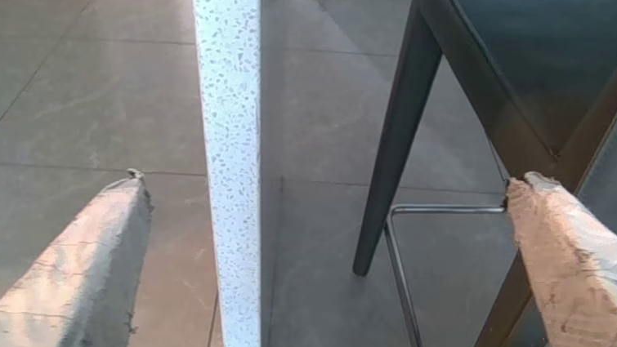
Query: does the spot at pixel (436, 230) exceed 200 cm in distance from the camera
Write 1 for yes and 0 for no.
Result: 0
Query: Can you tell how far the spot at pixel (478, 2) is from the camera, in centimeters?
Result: 51.6 cm
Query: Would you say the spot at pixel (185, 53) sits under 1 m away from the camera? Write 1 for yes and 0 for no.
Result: 0
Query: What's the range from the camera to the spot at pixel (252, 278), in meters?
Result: 0.454 m
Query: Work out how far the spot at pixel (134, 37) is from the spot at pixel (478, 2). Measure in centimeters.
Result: 130.5 cm
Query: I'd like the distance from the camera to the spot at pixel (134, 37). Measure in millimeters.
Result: 1603 mm
